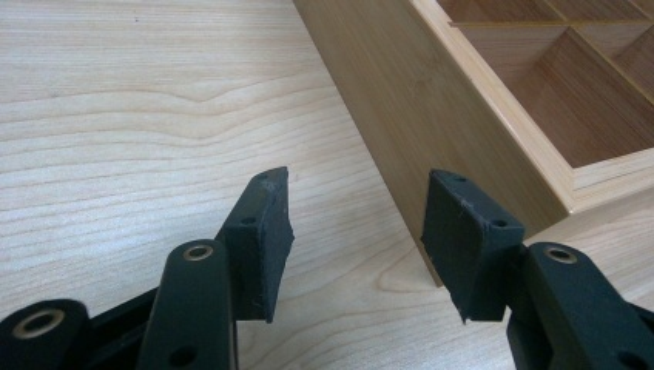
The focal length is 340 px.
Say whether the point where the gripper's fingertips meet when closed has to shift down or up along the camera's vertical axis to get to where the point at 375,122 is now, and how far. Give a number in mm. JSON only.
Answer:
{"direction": "up", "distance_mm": 39}

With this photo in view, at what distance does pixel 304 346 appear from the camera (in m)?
0.125

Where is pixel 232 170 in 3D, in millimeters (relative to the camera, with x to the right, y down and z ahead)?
(-45, -7, 158)

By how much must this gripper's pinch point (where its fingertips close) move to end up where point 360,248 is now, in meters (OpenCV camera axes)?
(0.005, 0.021, 0.037)

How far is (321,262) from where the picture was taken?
144 millimetres

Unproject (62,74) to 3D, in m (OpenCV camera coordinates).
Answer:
(-0.132, -0.055, 0.165)

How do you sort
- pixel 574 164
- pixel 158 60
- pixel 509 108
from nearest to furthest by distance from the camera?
pixel 509 108 < pixel 574 164 < pixel 158 60

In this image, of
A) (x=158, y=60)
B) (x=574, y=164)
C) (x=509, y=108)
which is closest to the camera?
(x=509, y=108)

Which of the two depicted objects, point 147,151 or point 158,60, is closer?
point 147,151

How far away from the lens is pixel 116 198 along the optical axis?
13.9 centimetres

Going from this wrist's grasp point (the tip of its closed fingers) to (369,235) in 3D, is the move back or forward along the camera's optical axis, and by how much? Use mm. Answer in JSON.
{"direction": "forward", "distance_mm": 42}

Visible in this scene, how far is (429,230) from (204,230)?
0.300 ft

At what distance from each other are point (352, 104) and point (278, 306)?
0.115 metres

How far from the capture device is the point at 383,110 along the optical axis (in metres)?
0.163

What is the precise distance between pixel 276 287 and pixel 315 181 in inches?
3.25

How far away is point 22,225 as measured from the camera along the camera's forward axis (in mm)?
126

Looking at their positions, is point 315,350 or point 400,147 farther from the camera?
point 400,147

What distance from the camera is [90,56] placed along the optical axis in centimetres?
17.5

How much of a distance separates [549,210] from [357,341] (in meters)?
0.083

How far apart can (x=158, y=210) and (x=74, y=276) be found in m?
0.036

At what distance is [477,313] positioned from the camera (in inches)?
3.13

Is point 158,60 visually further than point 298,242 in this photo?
Yes

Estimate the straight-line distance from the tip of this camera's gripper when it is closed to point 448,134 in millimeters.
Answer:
46

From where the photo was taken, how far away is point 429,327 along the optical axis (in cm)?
13.9

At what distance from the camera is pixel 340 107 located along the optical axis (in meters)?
0.195

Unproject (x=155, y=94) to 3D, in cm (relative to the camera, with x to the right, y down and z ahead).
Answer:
(-8.8, -4.7, 17.1)

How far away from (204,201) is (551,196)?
0.128 meters
